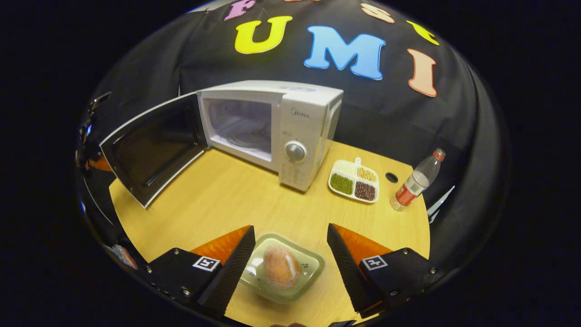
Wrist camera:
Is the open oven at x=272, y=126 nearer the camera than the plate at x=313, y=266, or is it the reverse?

The plate

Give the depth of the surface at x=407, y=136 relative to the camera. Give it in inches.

18.1 inches

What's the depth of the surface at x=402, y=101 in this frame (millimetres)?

396 millimetres

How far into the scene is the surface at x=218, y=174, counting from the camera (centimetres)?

37.2 centimetres

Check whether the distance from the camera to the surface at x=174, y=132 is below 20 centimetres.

No

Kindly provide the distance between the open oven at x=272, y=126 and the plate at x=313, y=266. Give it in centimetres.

31.9 centimetres

